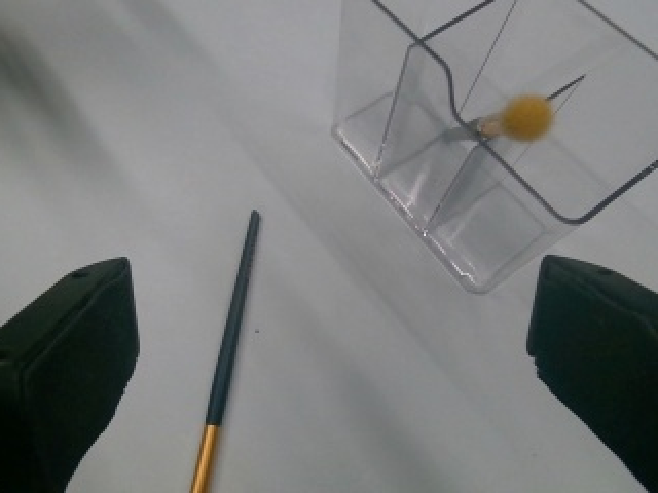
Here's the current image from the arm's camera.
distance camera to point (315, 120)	26.8 centimetres.
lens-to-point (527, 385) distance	21.8 centimetres.
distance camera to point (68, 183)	24.4 centimetres.
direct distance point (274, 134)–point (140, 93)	9.0 centimetres.
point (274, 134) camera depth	26.3 centimetres.
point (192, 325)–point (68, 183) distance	11.3 centimetres.
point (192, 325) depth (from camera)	21.8 centimetres.
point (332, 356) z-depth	21.7 centimetres.
